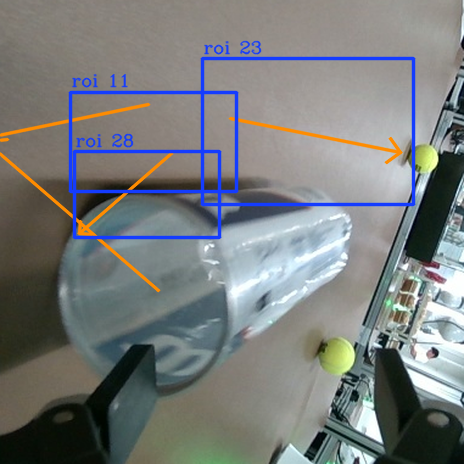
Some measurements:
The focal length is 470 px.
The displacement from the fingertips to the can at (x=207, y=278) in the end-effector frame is 2.4 cm to the left, 3.0 cm up and 2.6 cm forward.
